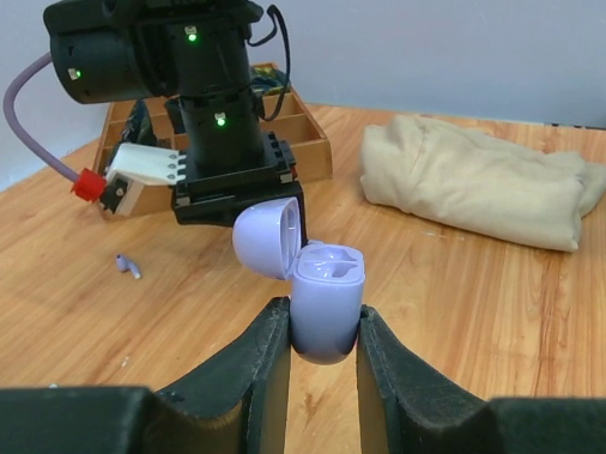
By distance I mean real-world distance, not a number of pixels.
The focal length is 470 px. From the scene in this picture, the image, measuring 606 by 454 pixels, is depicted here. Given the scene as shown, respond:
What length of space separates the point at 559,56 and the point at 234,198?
553 mm

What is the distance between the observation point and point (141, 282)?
0.431 m

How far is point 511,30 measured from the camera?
662 millimetres

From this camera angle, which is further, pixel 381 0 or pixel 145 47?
pixel 381 0

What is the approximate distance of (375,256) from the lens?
42.7 centimetres

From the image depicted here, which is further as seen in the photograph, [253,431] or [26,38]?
[26,38]

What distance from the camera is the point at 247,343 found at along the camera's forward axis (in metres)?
0.104

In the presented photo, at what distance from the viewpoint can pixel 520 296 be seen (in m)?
0.366

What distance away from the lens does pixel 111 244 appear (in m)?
0.487

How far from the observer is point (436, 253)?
42.3 cm

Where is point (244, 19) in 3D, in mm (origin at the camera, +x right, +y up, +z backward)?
(-37, 132, -306)

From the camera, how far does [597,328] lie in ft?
1.083

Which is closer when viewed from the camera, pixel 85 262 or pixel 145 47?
pixel 145 47

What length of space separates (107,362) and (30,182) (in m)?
0.373

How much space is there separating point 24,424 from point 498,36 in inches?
30.13

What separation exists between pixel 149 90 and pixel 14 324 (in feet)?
0.775

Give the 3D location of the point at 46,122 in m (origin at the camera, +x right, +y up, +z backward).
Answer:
(-0.365, 0.148, -0.688)

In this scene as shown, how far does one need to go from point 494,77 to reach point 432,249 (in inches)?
16.21

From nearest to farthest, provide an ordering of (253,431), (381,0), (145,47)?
(253,431), (145,47), (381,0)

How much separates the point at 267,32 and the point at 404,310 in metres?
0.635

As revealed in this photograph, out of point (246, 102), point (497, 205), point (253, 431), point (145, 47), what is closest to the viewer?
point (253, 431)

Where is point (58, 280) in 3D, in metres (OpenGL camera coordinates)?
(-0.229, -0.051, -0.445)

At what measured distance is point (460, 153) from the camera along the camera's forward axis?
480mm
